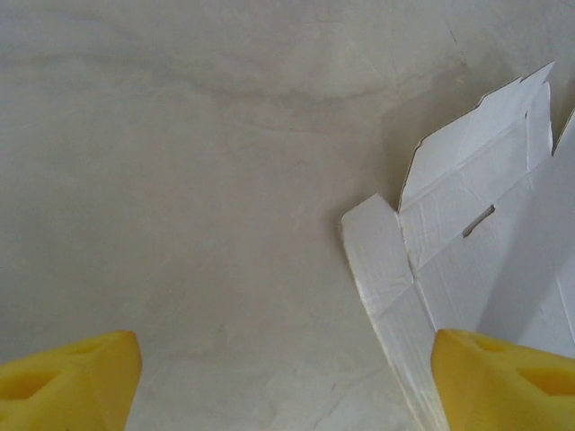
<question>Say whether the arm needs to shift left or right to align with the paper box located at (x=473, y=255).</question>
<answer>right</answer>
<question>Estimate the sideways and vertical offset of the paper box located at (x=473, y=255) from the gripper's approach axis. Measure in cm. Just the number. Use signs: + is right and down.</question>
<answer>12.5, 5.1</answer>
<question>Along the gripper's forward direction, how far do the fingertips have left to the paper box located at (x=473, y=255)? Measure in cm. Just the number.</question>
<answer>12.7</answer>
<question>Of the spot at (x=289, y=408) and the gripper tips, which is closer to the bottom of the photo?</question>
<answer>the spot at (x=289, y=408)</answer>
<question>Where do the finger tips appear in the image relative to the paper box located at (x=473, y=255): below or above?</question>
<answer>below</answer>
